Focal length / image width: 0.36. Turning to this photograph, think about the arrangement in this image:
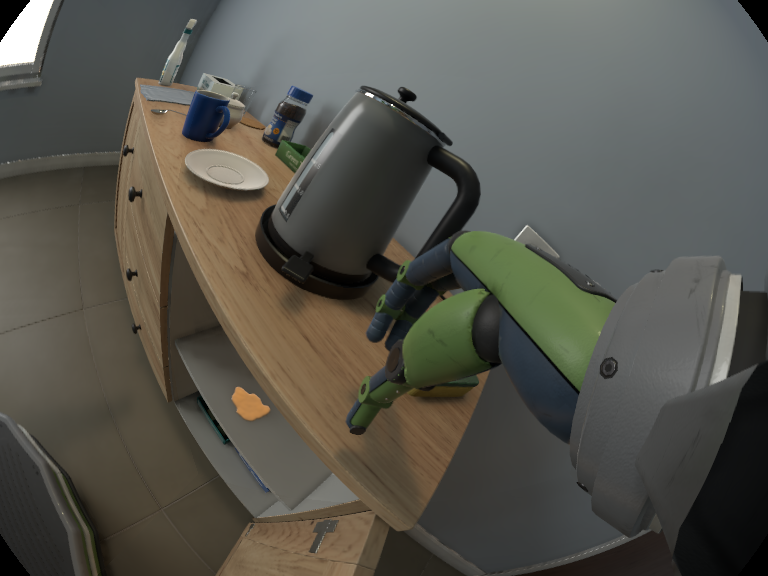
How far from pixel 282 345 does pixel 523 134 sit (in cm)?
51.6

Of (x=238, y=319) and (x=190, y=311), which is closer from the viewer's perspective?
(x=238, y=319)

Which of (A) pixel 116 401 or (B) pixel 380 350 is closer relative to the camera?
(B) pixel 380 350

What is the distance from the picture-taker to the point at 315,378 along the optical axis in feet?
0.736

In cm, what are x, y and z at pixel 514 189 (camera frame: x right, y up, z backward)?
(23.9, 18.1, -44.3)

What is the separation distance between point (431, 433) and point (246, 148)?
2.093ft

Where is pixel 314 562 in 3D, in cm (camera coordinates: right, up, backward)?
(-7.0, -27.6, -17.1)

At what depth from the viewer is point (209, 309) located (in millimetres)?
517

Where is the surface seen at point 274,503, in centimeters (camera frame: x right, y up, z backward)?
(-32.6, -64.2, -59.6)

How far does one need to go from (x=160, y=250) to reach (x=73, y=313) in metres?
0.887

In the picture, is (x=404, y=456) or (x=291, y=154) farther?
(x=291, y=154)

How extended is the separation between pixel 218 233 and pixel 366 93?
0.225 metres

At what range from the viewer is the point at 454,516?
658 millimetres

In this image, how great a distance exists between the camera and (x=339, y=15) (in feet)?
1.708

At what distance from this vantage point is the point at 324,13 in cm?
54.1

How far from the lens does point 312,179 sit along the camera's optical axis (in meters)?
0.260

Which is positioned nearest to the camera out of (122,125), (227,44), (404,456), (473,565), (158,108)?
(404,456)

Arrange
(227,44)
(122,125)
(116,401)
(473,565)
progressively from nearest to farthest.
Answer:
1. (116,401)
2. (473,565)
3. (227,44)
4. (122,125)

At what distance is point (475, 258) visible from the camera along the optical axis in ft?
0.315

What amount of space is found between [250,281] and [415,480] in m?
0.246

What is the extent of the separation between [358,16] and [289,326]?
0.831 metres

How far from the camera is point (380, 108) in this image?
22.2 centimetres

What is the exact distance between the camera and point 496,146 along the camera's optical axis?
1.444 feet
